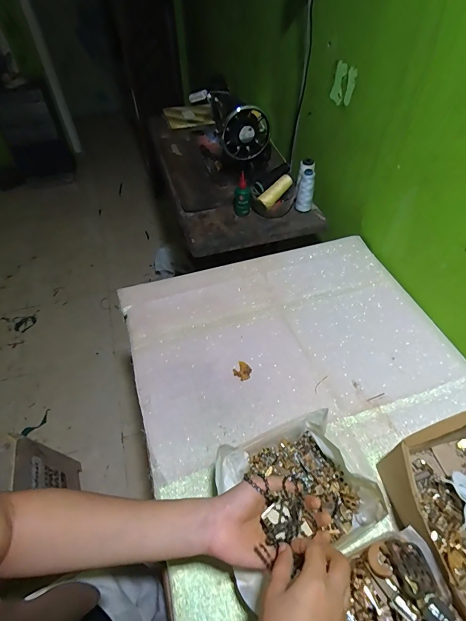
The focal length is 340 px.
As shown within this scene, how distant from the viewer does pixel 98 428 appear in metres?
1.30

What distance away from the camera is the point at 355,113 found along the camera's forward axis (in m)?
0.77

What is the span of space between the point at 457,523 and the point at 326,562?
258 mm

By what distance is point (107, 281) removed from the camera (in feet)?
5.69

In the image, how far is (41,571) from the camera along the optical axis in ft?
1.02

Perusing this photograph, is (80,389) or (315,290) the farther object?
(80,389)

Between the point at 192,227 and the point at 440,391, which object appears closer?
the point at 440,391

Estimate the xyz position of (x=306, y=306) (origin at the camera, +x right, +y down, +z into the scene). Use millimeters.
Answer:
(159, -8, 735)

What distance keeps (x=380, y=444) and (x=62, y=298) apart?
5.229 ft

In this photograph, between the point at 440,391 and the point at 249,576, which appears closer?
the point at 249,576

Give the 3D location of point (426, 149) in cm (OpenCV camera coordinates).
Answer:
(34.8, -29.0, 61.4)

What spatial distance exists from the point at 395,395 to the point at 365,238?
16.04 inches

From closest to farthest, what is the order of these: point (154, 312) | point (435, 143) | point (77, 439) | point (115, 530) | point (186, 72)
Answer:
point (115, 530) < point (435, 143) < point (154, 312) < point (77, 439) < point (186, 72)

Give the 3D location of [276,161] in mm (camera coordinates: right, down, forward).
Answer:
(128, -440, 1002)

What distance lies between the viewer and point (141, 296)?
29.47 inches

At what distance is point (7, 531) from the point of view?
0.29 metres

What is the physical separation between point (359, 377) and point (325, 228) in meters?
0.45

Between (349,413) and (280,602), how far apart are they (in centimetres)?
34.1

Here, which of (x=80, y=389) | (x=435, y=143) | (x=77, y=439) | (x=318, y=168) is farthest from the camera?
(x=80, y=389)

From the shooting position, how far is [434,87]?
0.56 m

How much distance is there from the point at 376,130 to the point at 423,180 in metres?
0.15

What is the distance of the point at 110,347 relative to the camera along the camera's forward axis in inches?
58.82

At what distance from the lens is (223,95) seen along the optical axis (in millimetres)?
968
